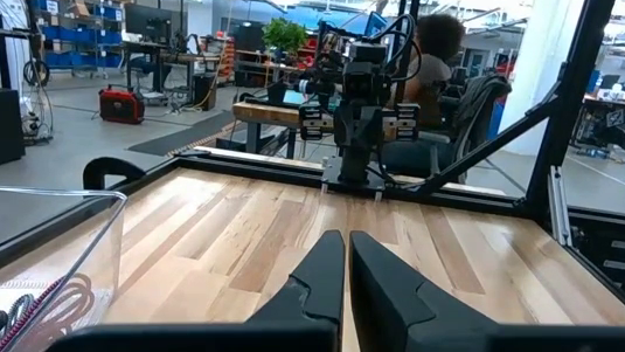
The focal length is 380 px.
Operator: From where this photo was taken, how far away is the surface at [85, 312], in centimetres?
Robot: About 31.3cm from the camera.
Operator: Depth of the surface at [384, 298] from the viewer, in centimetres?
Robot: 6.8cm.
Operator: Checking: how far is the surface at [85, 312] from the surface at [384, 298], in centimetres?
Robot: My estimate is 32.9cm.
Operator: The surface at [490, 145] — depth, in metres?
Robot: The depth is 0.701m.
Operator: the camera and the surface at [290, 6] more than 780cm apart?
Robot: no
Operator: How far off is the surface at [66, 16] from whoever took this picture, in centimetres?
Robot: 498.6cm or so.
